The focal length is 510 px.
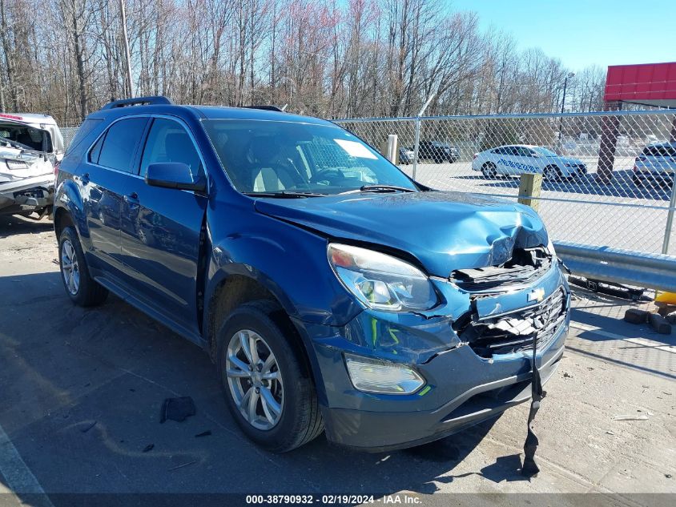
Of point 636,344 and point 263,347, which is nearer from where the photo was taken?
point 263,347

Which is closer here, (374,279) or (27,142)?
(374,279)

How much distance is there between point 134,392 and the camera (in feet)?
11.7

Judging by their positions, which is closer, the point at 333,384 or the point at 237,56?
the point at 333,384

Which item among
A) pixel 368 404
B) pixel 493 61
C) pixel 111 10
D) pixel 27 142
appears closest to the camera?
pixel 368 404

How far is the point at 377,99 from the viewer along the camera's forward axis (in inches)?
1462

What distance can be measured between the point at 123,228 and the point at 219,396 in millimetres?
1544

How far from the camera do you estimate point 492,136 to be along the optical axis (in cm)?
853

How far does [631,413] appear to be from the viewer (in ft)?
11.3

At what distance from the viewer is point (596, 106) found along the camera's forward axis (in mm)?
39829

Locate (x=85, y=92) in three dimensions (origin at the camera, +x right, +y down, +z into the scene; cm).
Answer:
(-1679, -1070, 3396)

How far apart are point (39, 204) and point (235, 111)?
22.4ft

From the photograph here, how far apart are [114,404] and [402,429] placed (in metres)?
2.09

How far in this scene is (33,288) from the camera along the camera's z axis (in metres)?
5.94

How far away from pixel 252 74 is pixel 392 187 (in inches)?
1381

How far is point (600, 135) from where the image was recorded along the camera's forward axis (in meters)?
7.77

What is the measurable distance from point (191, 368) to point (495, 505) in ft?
7.87

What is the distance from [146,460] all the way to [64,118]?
42.8 meters

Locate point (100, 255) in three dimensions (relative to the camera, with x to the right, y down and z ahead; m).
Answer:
(-2.11, 0.02, 4.54)

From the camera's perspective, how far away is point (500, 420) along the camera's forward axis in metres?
3.28

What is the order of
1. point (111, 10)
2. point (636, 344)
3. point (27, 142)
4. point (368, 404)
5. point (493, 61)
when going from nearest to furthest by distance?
point (368, 404) < point (636, 344) < point (27, 142) < point (111, 10) < point (493, 61)

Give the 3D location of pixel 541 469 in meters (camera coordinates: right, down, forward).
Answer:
(1.12, 1.19, 2.81)

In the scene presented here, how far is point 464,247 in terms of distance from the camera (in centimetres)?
253
